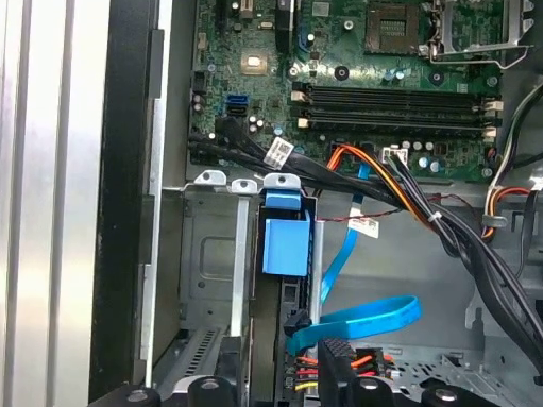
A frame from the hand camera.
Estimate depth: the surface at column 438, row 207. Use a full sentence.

Looking through the camera, the surface at column 438, row 207 is about 0.290 m away.

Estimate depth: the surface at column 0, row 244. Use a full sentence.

Looking through the camera, the surface at column 0, row 244 is about 0.365 m away.

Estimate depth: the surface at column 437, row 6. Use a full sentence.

Looking through the camera, the surface at column 437, row 6 is about 0.331 m away.

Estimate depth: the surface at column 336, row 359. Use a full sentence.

Looking through the camera, the surface at column 336, row 359 is about 0.139 m away.

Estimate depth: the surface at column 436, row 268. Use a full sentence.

Looking through the camera, the surface at column 436, row 268 is about 0.359 m away.

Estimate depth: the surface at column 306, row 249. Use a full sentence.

Looking through the camera, the surface at column 306, row 249 is about 0.202 m away.

